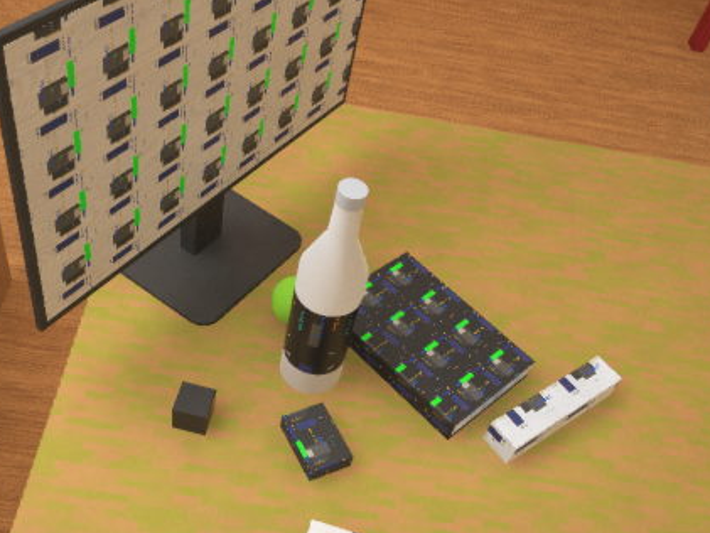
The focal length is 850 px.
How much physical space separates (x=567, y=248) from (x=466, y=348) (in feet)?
0.988

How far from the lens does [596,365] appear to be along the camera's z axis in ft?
3.548

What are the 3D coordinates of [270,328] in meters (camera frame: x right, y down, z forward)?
(-0.108, 0.079, 1.075)

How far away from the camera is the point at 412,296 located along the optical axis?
43.85 inches

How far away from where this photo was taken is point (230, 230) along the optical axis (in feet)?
3.823

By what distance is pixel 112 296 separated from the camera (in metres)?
1.064

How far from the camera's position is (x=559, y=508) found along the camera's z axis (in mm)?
973

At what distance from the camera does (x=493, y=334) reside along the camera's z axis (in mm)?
1093

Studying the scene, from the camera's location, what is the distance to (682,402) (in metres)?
1.115

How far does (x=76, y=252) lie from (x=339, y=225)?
10.79 inches

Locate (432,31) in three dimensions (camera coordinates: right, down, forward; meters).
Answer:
(0.248, -0.753, 2.777)

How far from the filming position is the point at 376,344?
104.8cm

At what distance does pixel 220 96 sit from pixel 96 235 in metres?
0.207

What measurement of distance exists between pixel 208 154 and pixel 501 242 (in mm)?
482

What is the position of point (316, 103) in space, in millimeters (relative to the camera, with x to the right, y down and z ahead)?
(-53, -222, 1170)

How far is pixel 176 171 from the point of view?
0.950m
